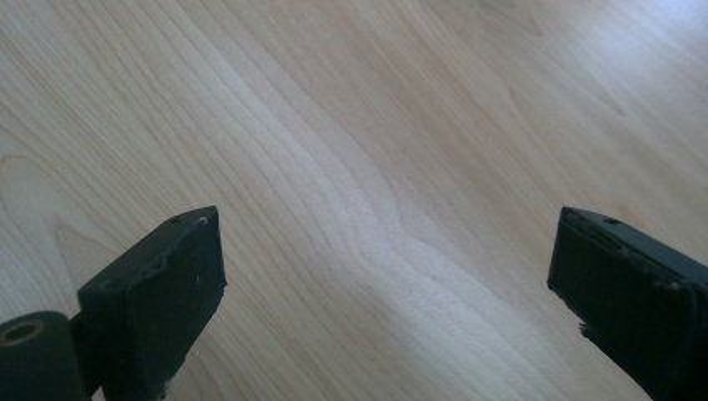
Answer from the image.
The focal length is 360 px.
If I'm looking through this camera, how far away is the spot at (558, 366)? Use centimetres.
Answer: It's 17.5 cm away.
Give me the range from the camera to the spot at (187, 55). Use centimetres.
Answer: I'd estimate 19.6 cm.
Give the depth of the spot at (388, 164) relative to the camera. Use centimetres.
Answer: Looks like 19.3 cm.
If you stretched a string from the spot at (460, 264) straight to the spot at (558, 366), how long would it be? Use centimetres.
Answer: approx 6.7 cm
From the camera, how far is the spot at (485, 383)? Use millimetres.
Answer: Around 168 mm.
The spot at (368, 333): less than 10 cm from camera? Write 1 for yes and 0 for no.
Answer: 0
